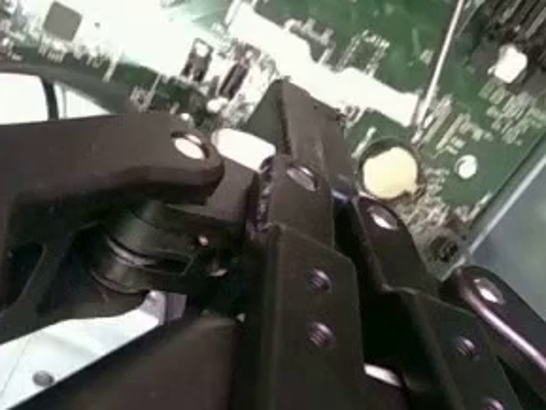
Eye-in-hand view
More than 2 in between the camera and pixel 229,284?
Answer:
Yes.
Pixel 150,123 vs pixel 53,42, which is nearer the lens?
Answer:
Pixel 150,123.
Depth ordering question: pixel 461,237 in front of pixel 29,172 relative to the camera?
Answer:
No.
